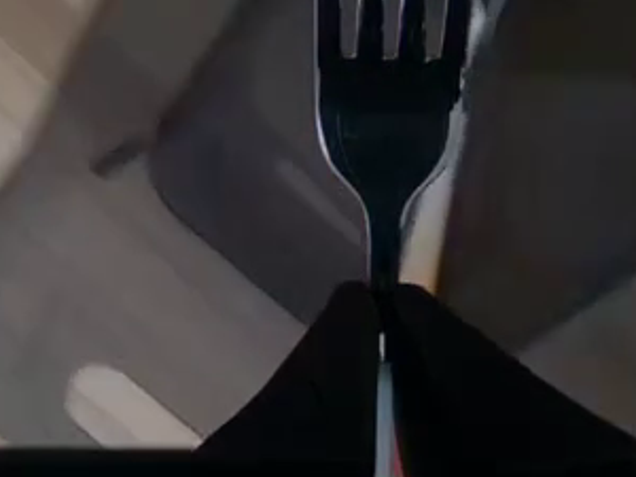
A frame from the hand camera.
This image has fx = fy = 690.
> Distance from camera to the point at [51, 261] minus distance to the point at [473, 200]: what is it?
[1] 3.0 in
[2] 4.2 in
[1]
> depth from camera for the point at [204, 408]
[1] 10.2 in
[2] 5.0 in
[1]
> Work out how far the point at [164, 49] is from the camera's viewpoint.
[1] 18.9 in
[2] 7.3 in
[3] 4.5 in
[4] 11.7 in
[2]
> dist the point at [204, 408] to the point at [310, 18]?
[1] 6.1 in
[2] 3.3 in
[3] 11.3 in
[1]
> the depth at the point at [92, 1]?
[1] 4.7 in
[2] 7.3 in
[2]
